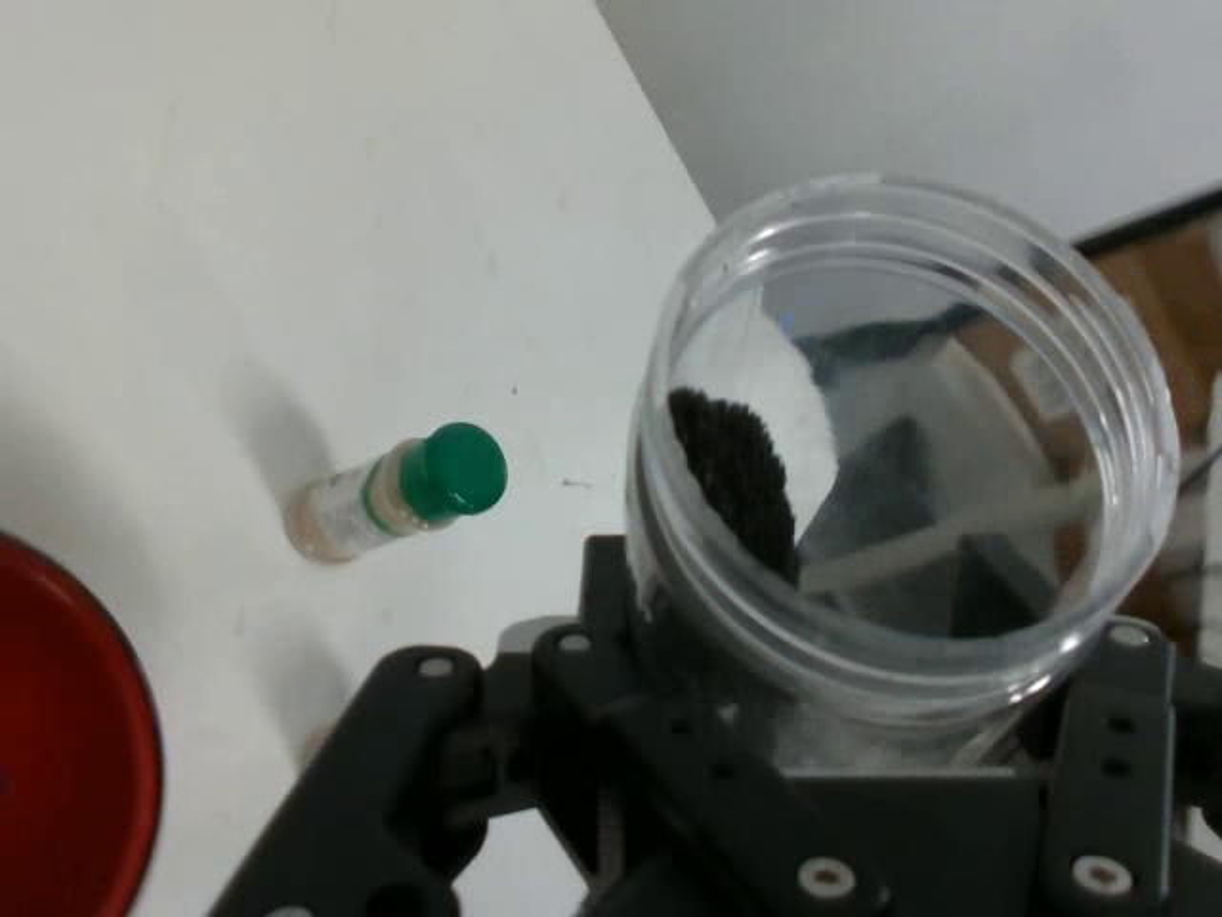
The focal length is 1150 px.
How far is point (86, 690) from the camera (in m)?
0.368
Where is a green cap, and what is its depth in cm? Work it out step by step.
Location: (451, 476)
Edges: (410, 504), (497, 446)
Apparent size = √((497 - 410)² + (504 - 446)²) = 105 px
Real size ≈ 4.0 cm
Depth = focal length × real size / apparent size = 1150 × 4.0 / 105 = 43.8 cm
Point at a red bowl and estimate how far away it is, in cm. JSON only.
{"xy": [79, 721], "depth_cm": 37.0}
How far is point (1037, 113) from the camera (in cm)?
101.0
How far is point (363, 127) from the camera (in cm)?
58.5
